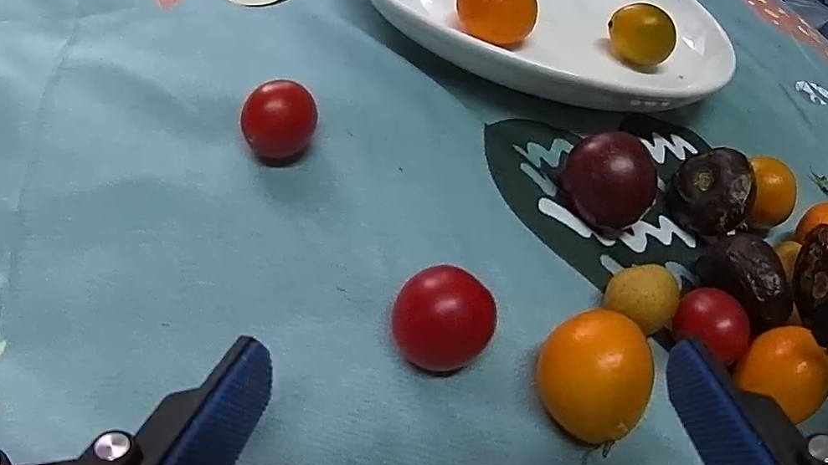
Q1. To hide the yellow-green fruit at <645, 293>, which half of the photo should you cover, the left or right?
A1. right

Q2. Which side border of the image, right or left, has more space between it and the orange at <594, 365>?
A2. left

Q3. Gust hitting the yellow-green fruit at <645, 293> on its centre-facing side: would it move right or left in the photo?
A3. right

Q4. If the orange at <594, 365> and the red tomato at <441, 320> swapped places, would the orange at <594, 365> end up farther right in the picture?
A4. no

